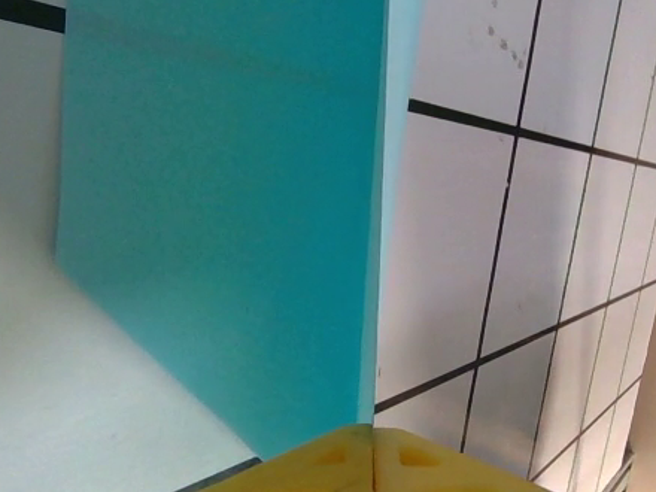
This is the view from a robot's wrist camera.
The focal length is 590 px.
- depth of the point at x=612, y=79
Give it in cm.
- about 31.3cm
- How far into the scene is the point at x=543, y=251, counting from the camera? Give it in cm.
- about 28.8cm
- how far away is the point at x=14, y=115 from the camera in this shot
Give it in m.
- about 0.096m
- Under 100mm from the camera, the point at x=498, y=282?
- no
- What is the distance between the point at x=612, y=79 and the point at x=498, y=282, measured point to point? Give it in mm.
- about 146mm
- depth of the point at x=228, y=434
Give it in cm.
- about 14.8cm
